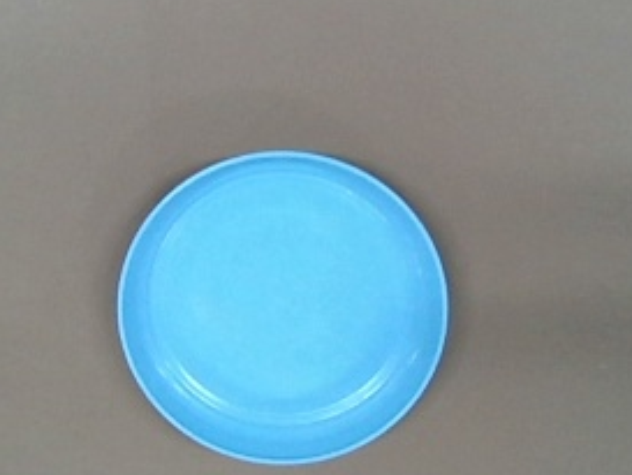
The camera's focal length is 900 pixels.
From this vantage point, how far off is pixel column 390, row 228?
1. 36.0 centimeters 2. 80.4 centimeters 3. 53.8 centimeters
3
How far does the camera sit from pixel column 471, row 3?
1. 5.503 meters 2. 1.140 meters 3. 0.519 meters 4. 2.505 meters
3
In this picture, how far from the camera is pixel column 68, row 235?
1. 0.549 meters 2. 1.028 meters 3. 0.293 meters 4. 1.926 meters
1
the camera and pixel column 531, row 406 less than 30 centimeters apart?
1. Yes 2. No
2
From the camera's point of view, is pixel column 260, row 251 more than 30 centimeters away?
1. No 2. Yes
2
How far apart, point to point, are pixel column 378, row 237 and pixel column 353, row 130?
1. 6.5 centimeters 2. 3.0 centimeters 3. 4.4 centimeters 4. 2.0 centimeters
1
